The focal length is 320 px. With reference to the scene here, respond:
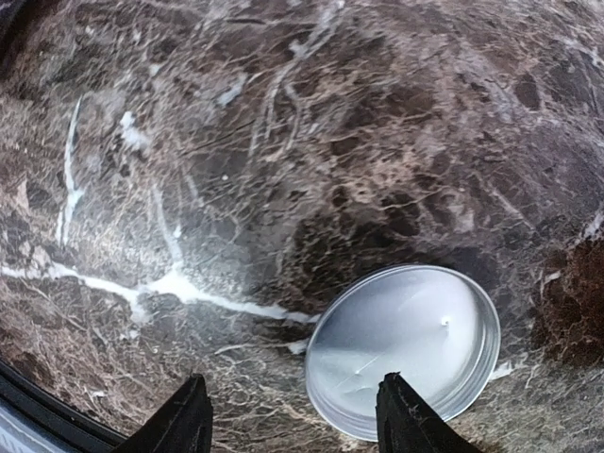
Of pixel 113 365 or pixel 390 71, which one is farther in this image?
pixel 113 365

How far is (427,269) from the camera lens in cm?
12.3

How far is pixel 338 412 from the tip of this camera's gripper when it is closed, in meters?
0.06

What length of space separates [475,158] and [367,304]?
0.07 meters

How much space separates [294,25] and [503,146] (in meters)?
0.10

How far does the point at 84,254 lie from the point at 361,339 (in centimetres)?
13.4

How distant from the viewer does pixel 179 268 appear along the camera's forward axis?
13.0 centimetres

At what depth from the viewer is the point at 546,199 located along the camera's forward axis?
116 mm

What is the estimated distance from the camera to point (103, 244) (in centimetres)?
13.1

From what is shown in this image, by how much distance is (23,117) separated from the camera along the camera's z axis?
12.4cm

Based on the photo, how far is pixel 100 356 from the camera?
141 millimetres

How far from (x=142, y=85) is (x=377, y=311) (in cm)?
13.8

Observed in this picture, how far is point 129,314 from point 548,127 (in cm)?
21.4

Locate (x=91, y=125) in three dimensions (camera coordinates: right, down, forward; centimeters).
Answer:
(-9.3, -4.6, 12.3)

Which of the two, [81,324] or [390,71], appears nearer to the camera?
[390,71]

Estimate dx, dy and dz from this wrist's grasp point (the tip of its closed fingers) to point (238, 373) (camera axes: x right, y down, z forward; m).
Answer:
(-0.025, 0.015, 0.043)

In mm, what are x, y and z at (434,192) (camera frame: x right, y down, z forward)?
(56, -14, 120)

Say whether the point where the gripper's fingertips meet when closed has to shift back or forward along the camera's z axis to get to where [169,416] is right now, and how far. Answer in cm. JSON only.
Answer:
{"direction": "back", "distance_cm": 2.7}

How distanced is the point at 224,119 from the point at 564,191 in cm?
15.8

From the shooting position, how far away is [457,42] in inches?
4.31

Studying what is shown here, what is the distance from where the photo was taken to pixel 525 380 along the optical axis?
5.12 inches

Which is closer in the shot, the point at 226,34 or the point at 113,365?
the point at 226,34

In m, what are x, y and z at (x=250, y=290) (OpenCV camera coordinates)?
(-0.017, 0.026, 0.130)

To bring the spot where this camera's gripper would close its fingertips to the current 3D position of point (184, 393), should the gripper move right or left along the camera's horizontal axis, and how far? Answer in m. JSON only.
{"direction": "left", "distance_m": 0.030}

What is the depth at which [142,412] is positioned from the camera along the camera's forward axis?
0.14 m
